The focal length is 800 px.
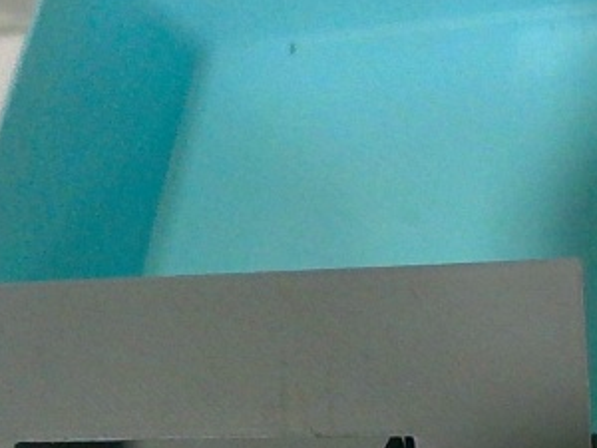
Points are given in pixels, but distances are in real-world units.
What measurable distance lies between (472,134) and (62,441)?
29.5 cm

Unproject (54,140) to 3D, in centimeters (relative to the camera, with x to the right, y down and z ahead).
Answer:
(-11.1, -3.8, 38.5)

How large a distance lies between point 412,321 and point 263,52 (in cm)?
37.6

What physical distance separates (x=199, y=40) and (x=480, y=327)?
15.72 inches

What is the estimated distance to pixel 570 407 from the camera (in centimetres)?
8.4

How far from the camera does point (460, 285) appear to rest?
0.091 metres

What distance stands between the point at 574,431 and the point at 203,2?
0.384 m

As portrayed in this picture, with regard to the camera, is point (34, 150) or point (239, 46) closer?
point (34, 150)

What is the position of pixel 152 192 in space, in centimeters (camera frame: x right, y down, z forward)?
(-7.7, -1.6, 43.9)

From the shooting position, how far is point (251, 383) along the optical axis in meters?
0.095

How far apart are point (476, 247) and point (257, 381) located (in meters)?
0.264

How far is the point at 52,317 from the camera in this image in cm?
10.3

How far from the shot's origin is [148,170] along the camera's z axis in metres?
0.437

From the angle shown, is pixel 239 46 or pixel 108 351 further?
pixel 239 46

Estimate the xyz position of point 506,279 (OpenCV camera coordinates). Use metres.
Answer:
(0.024, 0.006, 0.090)

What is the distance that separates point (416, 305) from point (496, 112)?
0.958 feet

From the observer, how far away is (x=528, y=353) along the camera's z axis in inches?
3.42

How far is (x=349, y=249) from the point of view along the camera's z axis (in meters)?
0.376

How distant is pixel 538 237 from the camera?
1.091 ft

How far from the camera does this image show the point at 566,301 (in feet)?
0.286

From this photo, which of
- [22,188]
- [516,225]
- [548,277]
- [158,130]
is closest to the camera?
[548,277]

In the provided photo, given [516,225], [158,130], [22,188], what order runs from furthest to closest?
[158,130], [22,188], [516,225]
